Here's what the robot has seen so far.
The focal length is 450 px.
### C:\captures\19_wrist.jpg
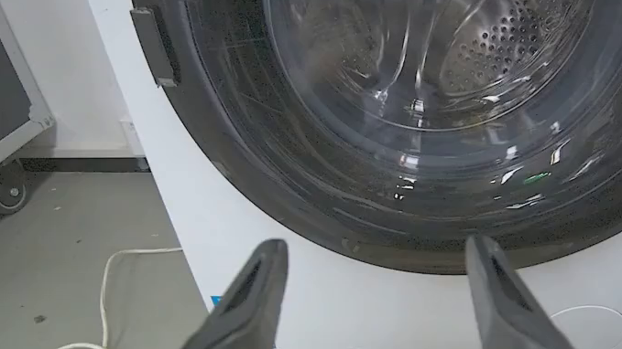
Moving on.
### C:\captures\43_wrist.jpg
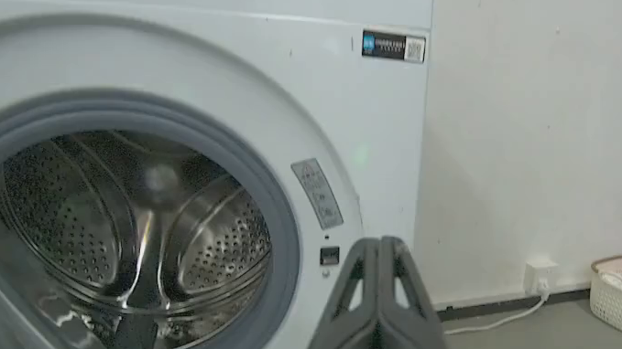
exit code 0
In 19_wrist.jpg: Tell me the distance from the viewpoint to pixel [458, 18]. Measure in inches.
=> Approximately 16.2 inches
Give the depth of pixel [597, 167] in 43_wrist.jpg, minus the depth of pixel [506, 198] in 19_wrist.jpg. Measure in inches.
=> 30.1 inches
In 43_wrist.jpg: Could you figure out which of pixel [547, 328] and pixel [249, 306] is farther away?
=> Pixel [547, 328]
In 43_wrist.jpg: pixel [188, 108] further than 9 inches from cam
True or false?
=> True
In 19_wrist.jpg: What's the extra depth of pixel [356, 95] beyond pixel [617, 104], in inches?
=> Approximately 4.2 inches
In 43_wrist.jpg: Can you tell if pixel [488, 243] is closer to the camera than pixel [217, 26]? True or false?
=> False
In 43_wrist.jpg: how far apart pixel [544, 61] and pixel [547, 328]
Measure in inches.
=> Approximately 28.7 inches
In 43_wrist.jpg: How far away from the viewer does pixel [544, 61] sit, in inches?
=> Approximately 41.6 inches
